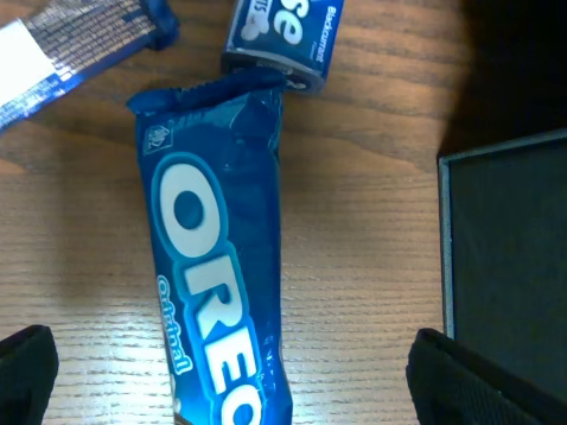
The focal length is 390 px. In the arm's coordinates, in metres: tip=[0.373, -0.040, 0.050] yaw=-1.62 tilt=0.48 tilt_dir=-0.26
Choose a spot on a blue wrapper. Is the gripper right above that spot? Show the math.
Blue wrapper: at (209, 126)
Where the gripper would land: (219, 324)
Gap right in the picture: about -0.003 m
Gap up in the picture: about 0.060 m
Picture right, in the arm's axes = (cos(yaw), sin(yaw)) = (cos(-1.62), sin(-1.62)) = (-0.049, -0.999)
Picture up, in the arm's axes = (-sin(yaw), cos(yaw)) = (0.999, -0.049)
Move = gap right * picture right + gap up * picture up = -0.003 * (-0.049, -0.999) + 0.060 * (0.999, -0.049) = (0.060, 0.000) m
Target = tip + move = (0.373, -0.040) + (0.060, 0.000) = (0.433, -0.040) m
Length of the move = sqrt(0.060^2 + 0.000^2) = 0.060 m
Lined up (within 0.02 m)? 0.060 >= 0.02, so no
